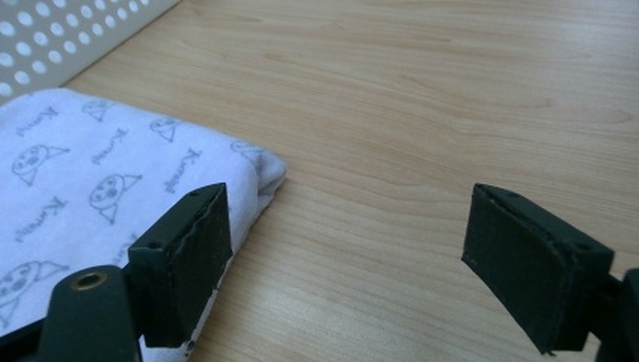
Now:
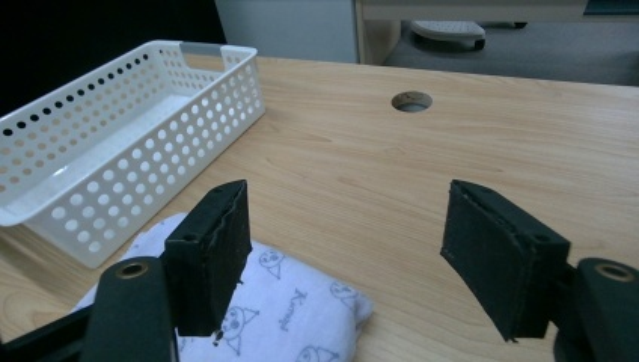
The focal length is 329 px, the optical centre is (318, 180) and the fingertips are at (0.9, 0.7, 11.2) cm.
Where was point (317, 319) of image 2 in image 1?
[209, 173]
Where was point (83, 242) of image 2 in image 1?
out of view
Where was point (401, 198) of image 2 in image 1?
[335, 70]
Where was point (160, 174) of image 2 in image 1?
[36, 46]
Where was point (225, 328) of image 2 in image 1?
[99, 198]
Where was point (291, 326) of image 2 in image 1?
[179, 187]
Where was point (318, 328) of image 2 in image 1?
[209, 182]
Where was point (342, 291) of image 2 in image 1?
[245, 147]
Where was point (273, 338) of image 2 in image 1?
[155, 201]
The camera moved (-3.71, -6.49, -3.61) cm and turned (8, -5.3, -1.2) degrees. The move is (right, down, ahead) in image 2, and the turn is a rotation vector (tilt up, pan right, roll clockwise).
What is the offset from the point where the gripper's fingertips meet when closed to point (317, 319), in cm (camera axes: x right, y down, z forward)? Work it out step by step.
Same point in image 1: (209, 173)
Lens distortion: small
With the camera's turn undone = (209, 173) rotated by (-8, 5.3, 1.2) degrees = (241, 217)
Parallax in y = 217 - 319 = -102 px
Pixels from centre = 217 - 180 = 37 px
Depth = (focal length * move down - pixels from centre * move ahead) / parallax = (329 * (-6.49) - 37 * (-3.61)) / (-102) = (-2135.21 - (-133.57)) / (-102) = -2001.64 / (-102) = 19.6 cm
Right of the camera = (x - centre x) * depth / focal length = (317 - 318) * 19.6 / 329 = -0.1 cm
Down from the camera = (y - centre y) * depth / focal length = (319 - 180) * 19.6 / 329 = 8.3 cm
Offset = (right, down, depth) - fingertips = (-0.1, 8.3, 19.6) - (0.9, 0.7, 11.2) = (-1.0, 7.6, 8.4) cm
Would closing now pinch that exact spot? no
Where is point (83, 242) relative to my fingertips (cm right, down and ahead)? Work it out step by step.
Same point in image 1: out of view, so can't triangulate
Estimated depth: about 27.4 cm
Right of the camera: about -19.8 cm
Down from the camera: about 5.2 cm
Offset = (right, down, depth) - fingertips = (-19.8, 5.2, 27.4) - (0.9, 0.7, 11.2) = (-20.7, 4.5, 16.2) cm
Would closing now pinch that exact spot? no
